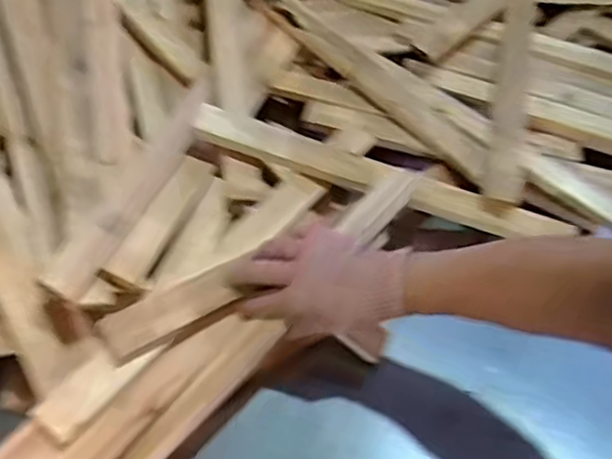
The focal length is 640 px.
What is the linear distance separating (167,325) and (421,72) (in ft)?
1.857

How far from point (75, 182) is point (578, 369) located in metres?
0.611

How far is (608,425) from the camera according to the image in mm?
697

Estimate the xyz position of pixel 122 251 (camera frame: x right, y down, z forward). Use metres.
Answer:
(-0.195, 0.023, 0.682)

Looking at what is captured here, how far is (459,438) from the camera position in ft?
2.313

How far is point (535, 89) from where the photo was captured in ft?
3.077

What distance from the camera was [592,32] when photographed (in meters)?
1.057

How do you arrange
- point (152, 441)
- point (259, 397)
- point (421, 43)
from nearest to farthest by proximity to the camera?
1. point (152, 441)
2. point (259, 397)
3. point (421, 43)

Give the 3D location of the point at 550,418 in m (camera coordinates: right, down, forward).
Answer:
(0.271, 0.210, 0.706)

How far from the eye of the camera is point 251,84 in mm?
902

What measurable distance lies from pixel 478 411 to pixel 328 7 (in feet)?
2.269

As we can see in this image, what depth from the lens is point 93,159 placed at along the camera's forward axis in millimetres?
725

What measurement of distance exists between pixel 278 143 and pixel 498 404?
1.289 feet

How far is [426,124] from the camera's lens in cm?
87.6

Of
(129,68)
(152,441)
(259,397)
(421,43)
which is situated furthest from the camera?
(421,43)

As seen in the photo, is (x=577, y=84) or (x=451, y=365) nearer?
(x=451, y=365)

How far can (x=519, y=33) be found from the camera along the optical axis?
1011 millimetres

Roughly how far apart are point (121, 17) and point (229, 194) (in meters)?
0.322

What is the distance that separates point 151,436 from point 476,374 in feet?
1.207

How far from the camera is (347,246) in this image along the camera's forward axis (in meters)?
0.661

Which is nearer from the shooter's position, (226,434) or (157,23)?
(226,434)

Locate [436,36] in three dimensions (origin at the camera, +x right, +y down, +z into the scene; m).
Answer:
(0.200, -0.296, 0.978)

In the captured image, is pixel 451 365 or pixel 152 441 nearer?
pixel 152 441
